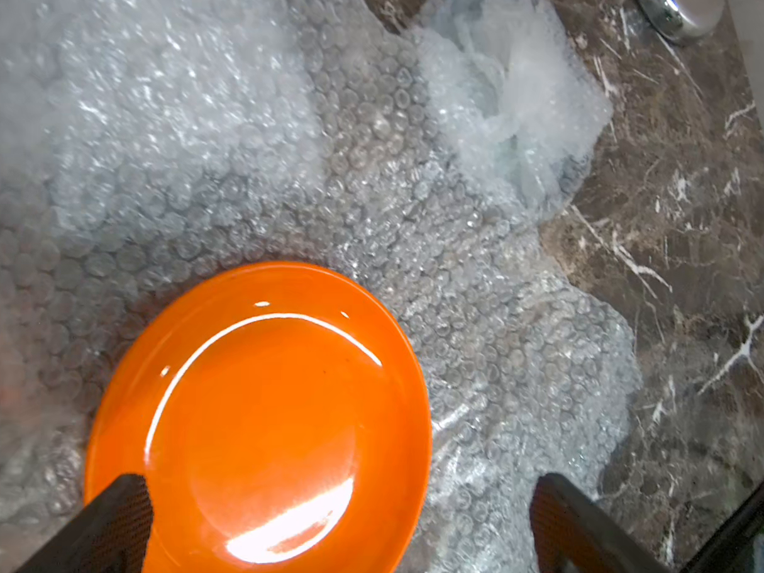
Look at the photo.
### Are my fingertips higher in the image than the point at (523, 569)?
yes

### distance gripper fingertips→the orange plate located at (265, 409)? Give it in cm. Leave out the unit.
10.5

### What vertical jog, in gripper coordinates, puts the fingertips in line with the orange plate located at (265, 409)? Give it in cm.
5.8 down

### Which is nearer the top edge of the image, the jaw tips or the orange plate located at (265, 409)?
the orange plate located at (265, 409)

